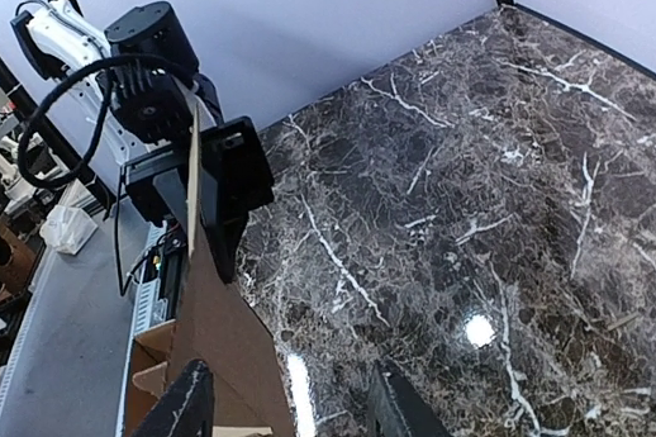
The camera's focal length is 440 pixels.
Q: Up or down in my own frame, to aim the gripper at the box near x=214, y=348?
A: down
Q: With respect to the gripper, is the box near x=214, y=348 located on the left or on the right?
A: left
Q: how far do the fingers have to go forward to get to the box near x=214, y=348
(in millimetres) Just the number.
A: 71
